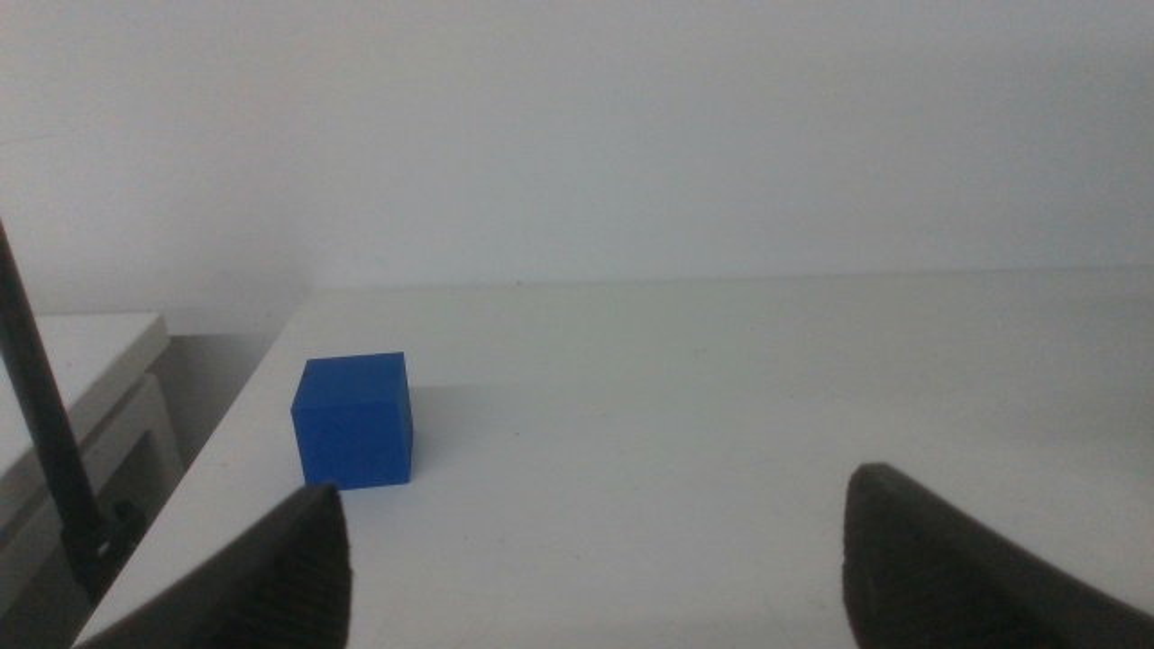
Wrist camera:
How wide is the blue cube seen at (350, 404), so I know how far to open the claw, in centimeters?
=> roughly 5.4 cm
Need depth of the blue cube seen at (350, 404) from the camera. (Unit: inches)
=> The camera is 15.6 in from the blue cube seen at (350, 404).
